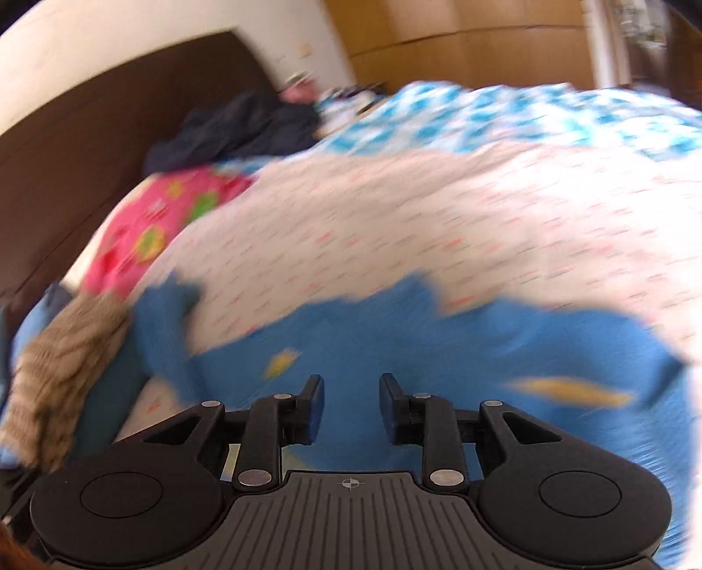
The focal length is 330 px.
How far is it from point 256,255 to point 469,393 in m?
0.327

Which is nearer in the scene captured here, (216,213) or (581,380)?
(581,380)

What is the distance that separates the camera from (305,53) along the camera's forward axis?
4.873ft

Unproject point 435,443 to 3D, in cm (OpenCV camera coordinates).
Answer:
(1.9, 3.2, 6.9)

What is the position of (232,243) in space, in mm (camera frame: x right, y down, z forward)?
(-182, -92, 471)

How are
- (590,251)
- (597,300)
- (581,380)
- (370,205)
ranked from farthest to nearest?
1. (370,205)
2. (590,251)
3. (597,300)
4. (581,380)

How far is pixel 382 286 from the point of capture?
30.2 centimetres

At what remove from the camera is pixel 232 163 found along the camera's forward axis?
28.29 inches

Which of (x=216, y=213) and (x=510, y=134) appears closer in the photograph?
(x=510, y=134)

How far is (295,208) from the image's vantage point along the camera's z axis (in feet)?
1.602

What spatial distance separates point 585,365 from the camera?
16.4cm

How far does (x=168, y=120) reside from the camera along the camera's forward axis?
0.827m

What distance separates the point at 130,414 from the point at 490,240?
1.388 feet

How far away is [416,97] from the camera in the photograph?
861mm

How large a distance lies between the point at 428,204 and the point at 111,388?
0.415 meters

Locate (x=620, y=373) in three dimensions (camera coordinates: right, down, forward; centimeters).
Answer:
(16.8, 4.4, 15.1)

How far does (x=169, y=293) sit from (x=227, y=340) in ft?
0.388

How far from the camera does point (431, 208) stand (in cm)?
35.3

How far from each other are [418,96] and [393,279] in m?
0.850

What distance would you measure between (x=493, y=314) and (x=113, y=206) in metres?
0.968

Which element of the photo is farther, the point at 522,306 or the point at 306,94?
the point at 306,94

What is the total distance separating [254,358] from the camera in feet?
0.903

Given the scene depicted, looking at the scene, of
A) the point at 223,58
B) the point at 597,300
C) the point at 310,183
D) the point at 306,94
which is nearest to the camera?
the point at 597,300
